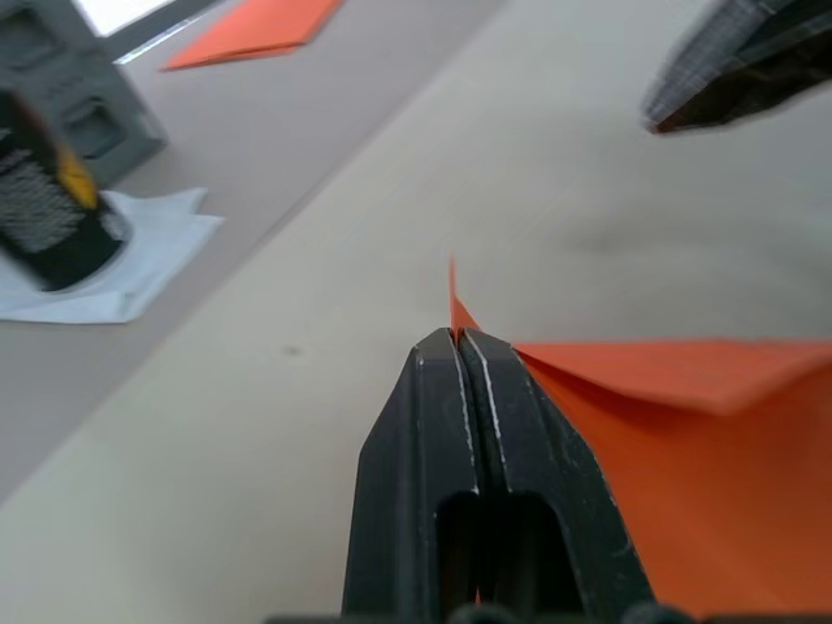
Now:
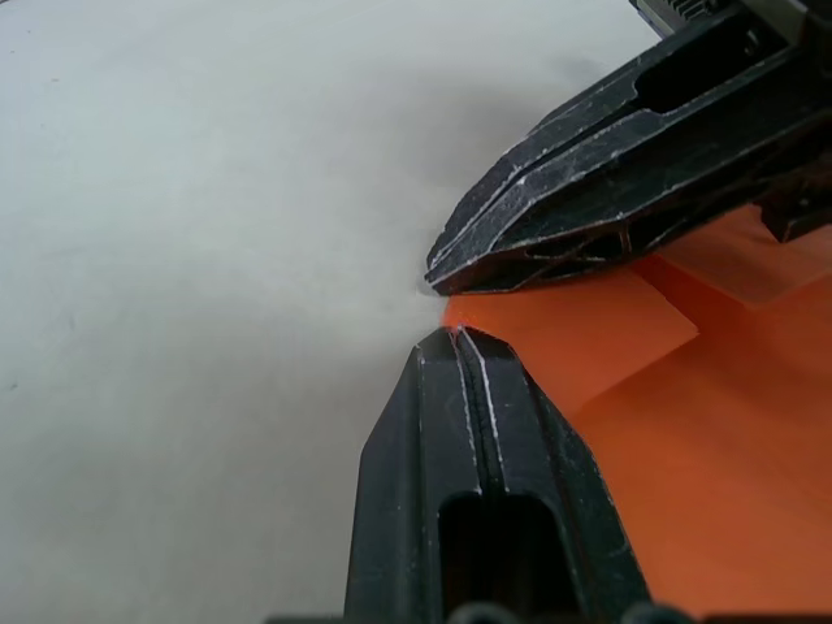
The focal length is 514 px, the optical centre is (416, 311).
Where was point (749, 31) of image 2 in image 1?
out of view
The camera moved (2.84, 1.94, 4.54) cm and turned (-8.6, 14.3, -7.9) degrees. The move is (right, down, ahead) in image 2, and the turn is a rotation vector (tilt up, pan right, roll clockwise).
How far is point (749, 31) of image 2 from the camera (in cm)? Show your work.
Same point in image 1: out of view, so can't triangulate
Depth by eye ~ 8.4 cm
